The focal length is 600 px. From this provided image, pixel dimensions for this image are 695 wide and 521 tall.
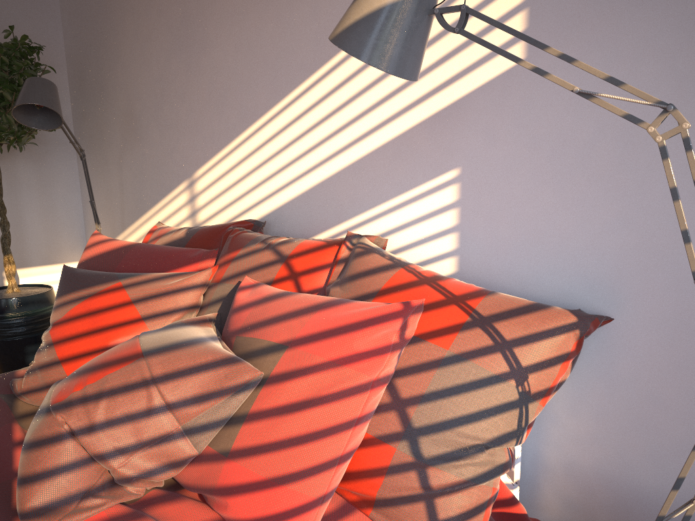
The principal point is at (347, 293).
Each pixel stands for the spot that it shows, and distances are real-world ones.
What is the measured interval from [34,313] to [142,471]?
7.92 ft

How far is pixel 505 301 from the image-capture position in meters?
1.46

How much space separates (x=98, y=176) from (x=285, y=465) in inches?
119

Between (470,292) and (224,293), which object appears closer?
(470,292)

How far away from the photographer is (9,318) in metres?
3.28

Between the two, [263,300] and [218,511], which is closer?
[218,511]

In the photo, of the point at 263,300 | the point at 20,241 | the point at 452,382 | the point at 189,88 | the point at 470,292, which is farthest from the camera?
the point at 20,241

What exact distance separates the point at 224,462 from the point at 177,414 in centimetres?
15

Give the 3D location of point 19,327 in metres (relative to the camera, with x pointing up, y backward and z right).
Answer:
(-0.19, -3.31, -1.81)

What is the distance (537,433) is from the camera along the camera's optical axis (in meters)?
1.67

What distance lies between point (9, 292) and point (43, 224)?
1.99ft

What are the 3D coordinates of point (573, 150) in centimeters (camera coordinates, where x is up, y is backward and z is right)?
(35, -146, 55)

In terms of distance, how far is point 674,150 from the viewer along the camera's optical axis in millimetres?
1298

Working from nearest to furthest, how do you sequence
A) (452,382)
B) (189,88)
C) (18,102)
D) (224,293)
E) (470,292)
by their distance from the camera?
(452,382)
(470,292)
(224,293)
(18,102)
(189,88)

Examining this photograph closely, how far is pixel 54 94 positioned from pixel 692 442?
2598 millimetres

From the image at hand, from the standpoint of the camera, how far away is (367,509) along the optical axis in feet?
4.48

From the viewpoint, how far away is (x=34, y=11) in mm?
3635

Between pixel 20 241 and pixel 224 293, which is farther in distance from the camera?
pixel 20 241

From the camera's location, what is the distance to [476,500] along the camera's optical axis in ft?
4.33

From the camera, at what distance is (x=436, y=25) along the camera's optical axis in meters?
1.70

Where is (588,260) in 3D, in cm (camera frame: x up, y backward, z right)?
(8, -148, 59)

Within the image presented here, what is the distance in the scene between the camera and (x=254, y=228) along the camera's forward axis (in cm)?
234

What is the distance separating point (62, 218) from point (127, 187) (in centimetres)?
80
